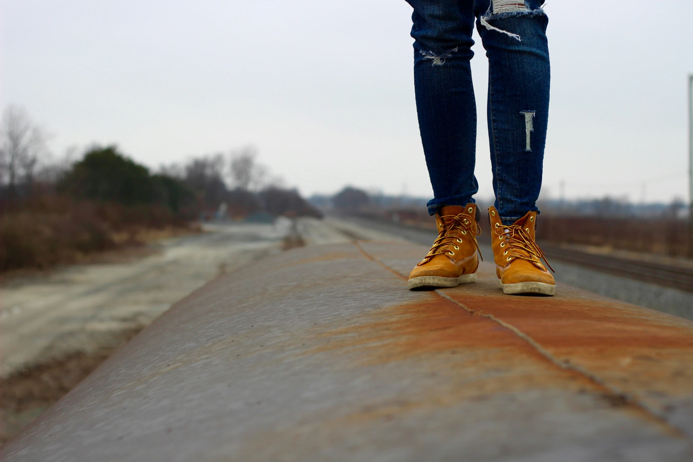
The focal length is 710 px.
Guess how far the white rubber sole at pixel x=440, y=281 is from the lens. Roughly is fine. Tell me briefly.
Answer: 4 feet or so.
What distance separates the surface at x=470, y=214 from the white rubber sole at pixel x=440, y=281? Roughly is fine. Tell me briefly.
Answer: Close to 1 foot.
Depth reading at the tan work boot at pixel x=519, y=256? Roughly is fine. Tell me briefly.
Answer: Somewhere near 5 feet.
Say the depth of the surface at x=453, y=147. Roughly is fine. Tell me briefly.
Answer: Approximately 5 feet.
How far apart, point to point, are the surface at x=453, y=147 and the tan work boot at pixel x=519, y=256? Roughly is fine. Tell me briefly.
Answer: Looks like 1 foot.
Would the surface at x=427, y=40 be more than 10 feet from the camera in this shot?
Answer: no
